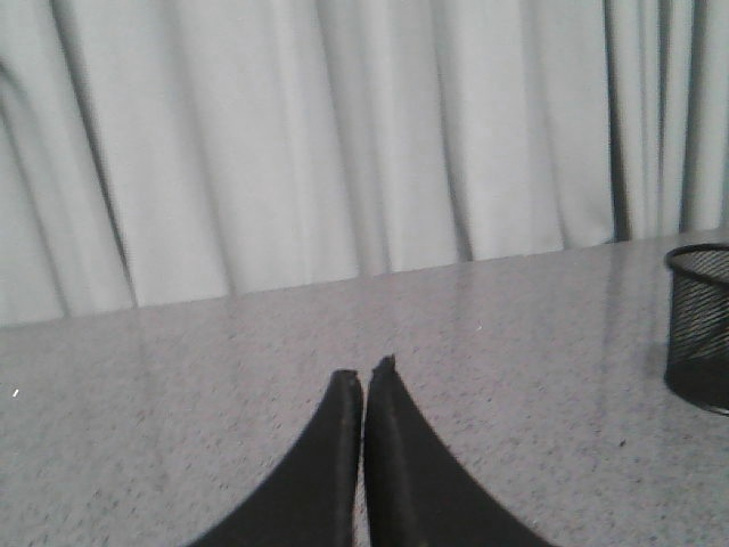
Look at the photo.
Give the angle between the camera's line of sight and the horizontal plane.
approximately 19°
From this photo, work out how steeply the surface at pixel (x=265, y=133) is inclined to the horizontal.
approximately 88°
